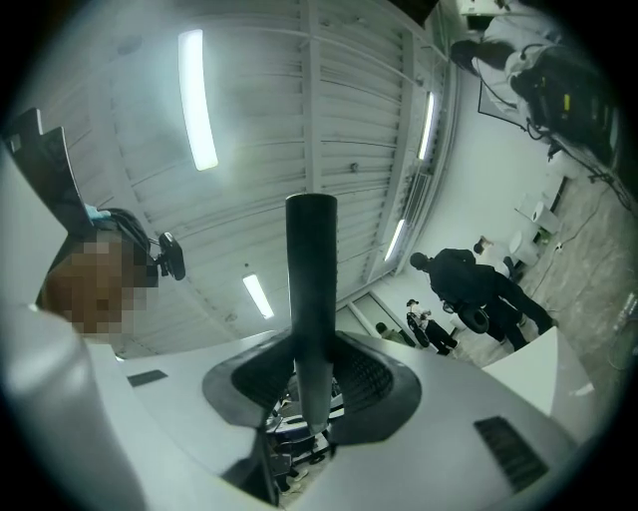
more distant of pixel column 437, row 202 / pixel column 248, row 215:
pixel column 437, row 202
pixel column 258, row 137 camera depth:
1.2 m
real distance pixel column 437, row 202 to pixel column 209, row 218:
4.4 m
3D dist pixel column 248, row 215 to pixel column 286, row 152:
0.8 m
